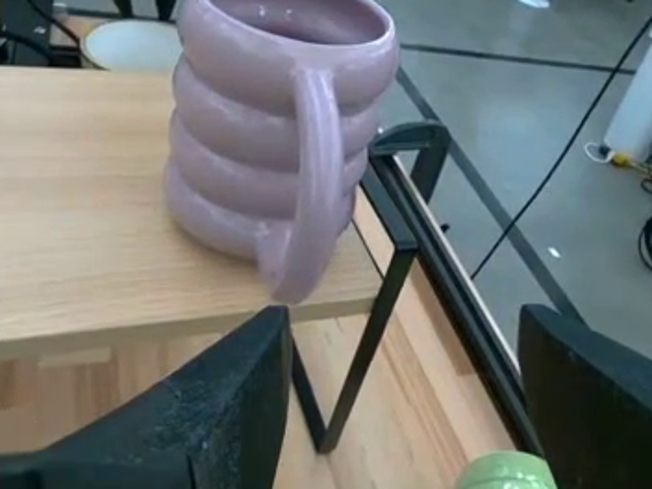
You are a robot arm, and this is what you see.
Tell me how far into the scene the ribbed lavender mug located at (263,125) sits, measured from the camera. -> 8.4 inches
Which is further off, the surface at (339,334) or the surface at (478,278)? -> the surface at (478,278)
Quick check: how far is the ribbed lavender mug located at (263,125) from the surface at (339,334)? -> 9.9 inches
the camera and the surface at (614,130) less than 70 inches apart? -> nope
Which of the surface at (163,315) and the surface at (336,328) is at the front, depth-wise? -> the surface at (163,315)
For this image, is the surface at (491,67) less than 50 inches away from the camera? -> nope
What distance separates the surface at (41,50) from the camera? -> 22.2 inches
